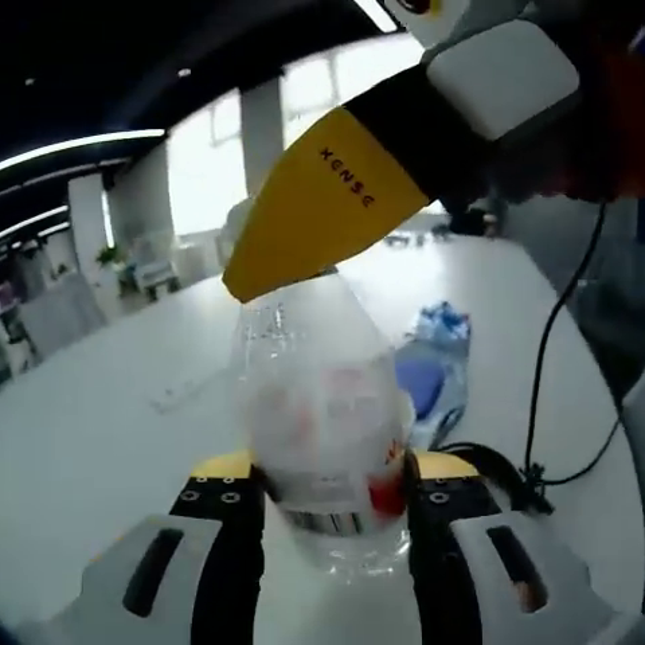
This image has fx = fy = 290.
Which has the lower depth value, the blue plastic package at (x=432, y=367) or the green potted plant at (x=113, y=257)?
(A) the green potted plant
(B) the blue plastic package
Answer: B
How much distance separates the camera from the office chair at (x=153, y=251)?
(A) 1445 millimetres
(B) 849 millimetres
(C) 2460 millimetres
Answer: C
